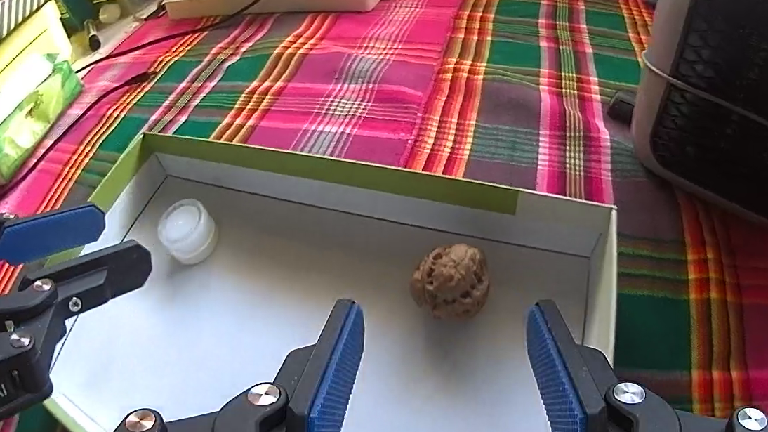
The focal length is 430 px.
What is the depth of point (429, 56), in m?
0.286
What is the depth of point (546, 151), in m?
0.224
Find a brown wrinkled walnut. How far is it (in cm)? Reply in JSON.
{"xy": [450, 284], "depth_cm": 14.7}
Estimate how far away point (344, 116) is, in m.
0.246
